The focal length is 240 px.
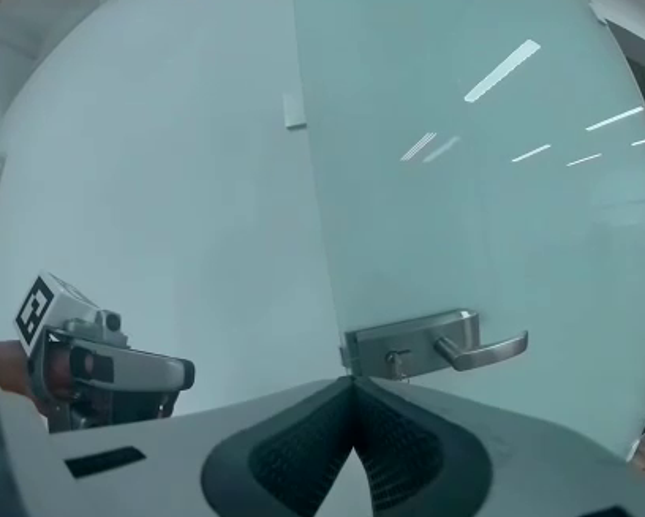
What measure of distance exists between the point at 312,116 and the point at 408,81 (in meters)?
0.15

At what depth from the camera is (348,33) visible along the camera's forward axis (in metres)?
0.28

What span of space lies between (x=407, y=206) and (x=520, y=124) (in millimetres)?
243

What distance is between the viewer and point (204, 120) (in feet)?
1.08

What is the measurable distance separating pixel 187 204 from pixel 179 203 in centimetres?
1.5

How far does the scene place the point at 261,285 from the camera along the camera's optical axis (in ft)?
1.08

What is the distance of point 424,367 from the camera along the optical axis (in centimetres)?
27.5

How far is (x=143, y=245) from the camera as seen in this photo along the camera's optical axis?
34.4cm

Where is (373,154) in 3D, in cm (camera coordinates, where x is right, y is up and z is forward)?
(6.3, 13.3, 28.2)

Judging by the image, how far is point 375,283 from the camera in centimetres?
28.5

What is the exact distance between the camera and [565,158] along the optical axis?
0.26 metres

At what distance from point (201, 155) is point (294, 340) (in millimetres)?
308

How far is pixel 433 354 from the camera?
0.27 m

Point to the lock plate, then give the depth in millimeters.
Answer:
[410,343], 273 millimeters

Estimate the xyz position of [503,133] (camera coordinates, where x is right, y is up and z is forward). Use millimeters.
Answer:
(261, 186, 267)
